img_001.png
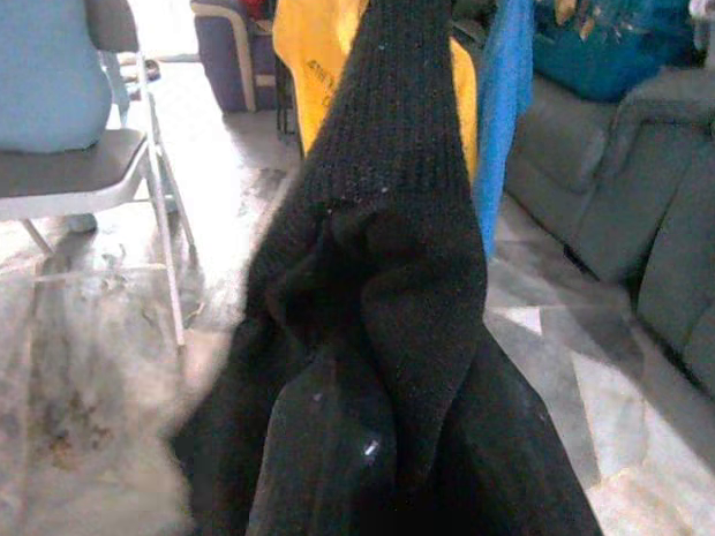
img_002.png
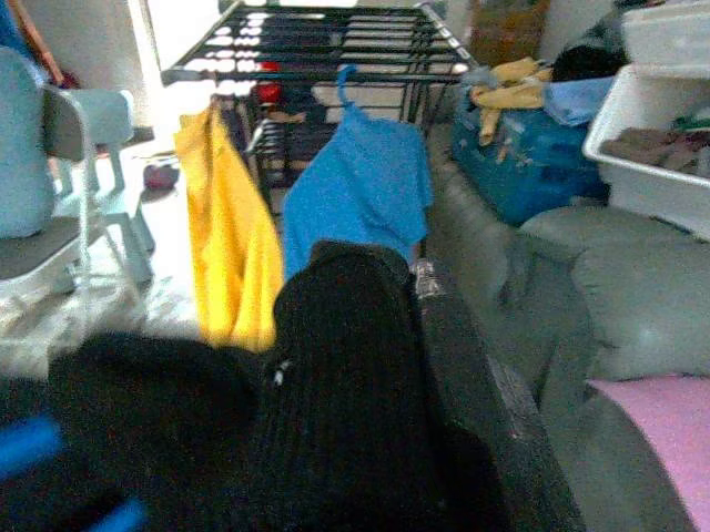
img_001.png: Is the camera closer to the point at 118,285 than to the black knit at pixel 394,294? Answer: no
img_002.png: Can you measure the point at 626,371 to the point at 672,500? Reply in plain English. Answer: Best guess: 18.4 cm.
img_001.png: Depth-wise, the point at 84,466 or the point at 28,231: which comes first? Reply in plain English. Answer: Pretty sure it's the point at 84,466.
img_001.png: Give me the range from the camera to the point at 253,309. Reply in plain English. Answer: Close to 10.1 cm.
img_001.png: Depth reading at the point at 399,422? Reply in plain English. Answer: 6.3 cm or so.
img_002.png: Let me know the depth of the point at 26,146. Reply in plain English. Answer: It's 100.3 cm away.
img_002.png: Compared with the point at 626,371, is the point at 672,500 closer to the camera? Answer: yes
